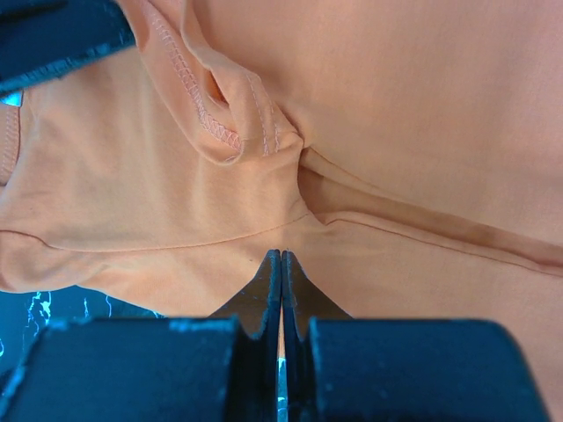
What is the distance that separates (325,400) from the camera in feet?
0.10

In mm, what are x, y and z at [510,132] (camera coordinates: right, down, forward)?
(92, -33, 138)

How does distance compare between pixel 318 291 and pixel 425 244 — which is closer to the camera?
pixel 318 291

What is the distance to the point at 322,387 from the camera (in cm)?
3.1

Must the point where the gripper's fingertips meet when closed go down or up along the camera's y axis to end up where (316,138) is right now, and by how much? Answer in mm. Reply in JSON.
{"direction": "up", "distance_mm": 55}

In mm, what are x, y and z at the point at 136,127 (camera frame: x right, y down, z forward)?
(-83, -49, 192)

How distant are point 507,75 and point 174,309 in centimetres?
19.9

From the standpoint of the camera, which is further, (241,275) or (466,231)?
(241,275)

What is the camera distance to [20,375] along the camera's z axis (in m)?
0.03

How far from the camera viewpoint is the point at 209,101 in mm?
151

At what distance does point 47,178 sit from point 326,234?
0.18 metres

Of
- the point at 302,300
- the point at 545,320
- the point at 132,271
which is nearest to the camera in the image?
the point at 302,300

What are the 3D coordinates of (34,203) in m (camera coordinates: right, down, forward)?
(-0.159, -0.007, 0.217)

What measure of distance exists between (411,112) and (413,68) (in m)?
0.02

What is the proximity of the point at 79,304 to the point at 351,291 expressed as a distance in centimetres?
20.0

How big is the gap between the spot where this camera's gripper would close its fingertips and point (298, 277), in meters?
0.04

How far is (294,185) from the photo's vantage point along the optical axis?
15.9cm

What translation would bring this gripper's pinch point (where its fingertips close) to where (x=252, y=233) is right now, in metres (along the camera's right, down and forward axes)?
(-0.014, -0.010, 0.019)

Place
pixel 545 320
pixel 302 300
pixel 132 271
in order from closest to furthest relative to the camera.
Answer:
1. pixel 302 300
2. pixel 545 320
3. pixel 132 271

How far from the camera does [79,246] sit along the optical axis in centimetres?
20.6

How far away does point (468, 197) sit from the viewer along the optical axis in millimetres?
144

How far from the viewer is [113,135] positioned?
19.8cm

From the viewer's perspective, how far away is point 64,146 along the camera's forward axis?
0.21 metres

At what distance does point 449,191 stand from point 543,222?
0.04 meters

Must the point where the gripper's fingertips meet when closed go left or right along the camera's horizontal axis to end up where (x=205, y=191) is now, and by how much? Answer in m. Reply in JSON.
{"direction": "left", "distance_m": 0.038}

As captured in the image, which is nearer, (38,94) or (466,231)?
(466,231)

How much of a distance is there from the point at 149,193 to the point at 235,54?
0.286ft
